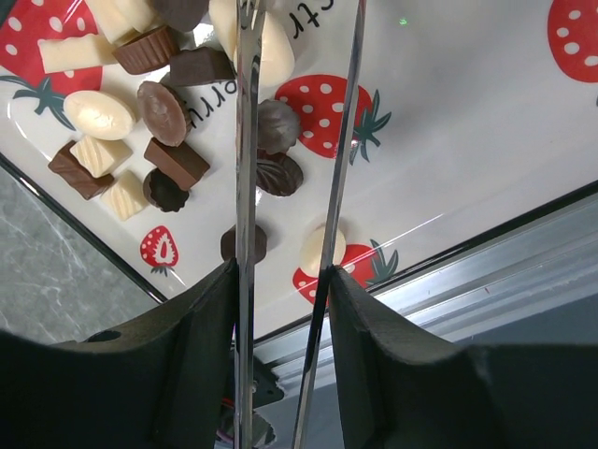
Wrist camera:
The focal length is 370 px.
Splitting the photo down the middle, which half would be safe to throw away if the part of the strawberry-print tray near 476,123 is needed, left or right? Left.
Which edge of the photo, left or right, is the strawberry-print tray near 476,123 farther from? Left.
